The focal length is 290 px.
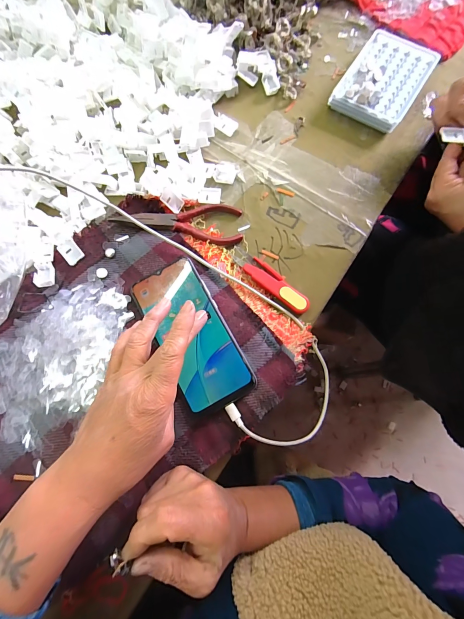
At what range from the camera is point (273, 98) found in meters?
0.409

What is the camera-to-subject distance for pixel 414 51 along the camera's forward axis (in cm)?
39.6

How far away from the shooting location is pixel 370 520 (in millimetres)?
302

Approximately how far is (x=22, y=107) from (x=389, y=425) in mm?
1193

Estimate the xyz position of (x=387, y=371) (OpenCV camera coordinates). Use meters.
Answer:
(0.279, 0.112, 0.526)

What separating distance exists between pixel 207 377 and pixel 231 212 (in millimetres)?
203

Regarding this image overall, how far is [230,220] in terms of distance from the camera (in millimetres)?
363

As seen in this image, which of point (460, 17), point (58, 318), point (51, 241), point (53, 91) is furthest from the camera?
point (460, 17)

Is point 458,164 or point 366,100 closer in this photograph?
point 458,164

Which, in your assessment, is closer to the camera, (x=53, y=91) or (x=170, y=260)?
(x=170, y=260)

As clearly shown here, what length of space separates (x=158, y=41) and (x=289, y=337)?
0.422 metres

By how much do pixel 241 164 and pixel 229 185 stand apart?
1.37 inches

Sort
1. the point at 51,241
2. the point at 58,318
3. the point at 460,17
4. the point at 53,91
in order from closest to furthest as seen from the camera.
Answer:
the point at 58,318
the point at 51,241
the point at 53,91
the point at 460,17

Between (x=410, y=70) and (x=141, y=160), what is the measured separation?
377 millimetres

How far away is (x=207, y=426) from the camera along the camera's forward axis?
290 mm

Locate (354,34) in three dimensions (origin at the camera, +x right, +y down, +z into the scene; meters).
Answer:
(0.180, -0.403, 0.430)

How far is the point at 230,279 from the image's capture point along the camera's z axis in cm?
33.0

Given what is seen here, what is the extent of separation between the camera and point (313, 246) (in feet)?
1.141

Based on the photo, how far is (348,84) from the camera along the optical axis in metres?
0.381

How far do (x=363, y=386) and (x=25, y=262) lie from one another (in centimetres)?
103.4

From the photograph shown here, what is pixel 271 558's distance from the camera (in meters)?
0.247

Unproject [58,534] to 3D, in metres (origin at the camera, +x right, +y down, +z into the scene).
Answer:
(-0.115, 0.148, 0.193)

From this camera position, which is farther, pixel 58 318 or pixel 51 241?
pixel 51 241
